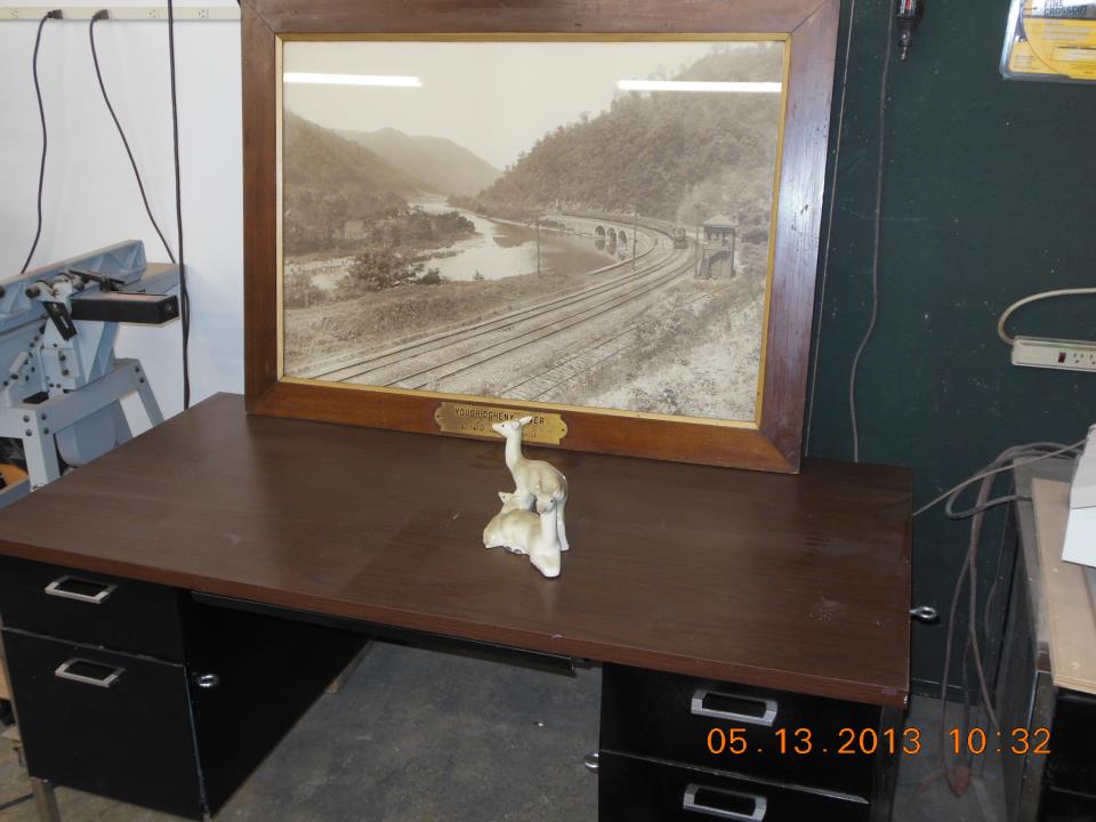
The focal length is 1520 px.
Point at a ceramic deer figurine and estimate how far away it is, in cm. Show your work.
Location: (534, 476)
Endpoints: (504, 422), (570, 547)
Apparent size = sqrt((570 - 504)^2 + (547 - 422)^2) = 141 px
Physical size: about 25.6 cm
Distance = focal length * physical size / apparent size = 1520 * 25.6 / 141 = 276.0 cm
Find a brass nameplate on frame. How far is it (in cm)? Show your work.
Location: (498, 414)
Endpoints: (434, 414), (566, 429)
Apparent size = sqrt((566 - 434)^2 + (429 - 414)^2) = 133 px
Physical size: about 28.0 cm
Distance = focal length * physical size / apparent size = 1520 * 28.0 / 133 = 320.0 cm
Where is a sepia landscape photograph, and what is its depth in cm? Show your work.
Location: (531, 217)
Endpoints: (284, 207), (767, 231)
Apparent size = sqrt((767 - 284)^2 + (231 - 207)^2) = 484 px
Physical size: about 99.1 cm
Distance = focal length * physical size / apparent size = 1520 * 99.1 / 484 = 311.2 cm
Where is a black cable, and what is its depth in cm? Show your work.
Location: (876, 236)
Endpoints: (855, 459), (893, 17)
Apparent size = sqrt((893 - 855)^2 + (459 - 17)^2) = 444 px
Physical size: about 90.3 cm
Distance = focal length * physical size / apparent size = 1520 * 90.3 / 444 = 309.1 cm
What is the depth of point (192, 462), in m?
3.137
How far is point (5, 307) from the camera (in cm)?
325.5
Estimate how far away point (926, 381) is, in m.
3.264
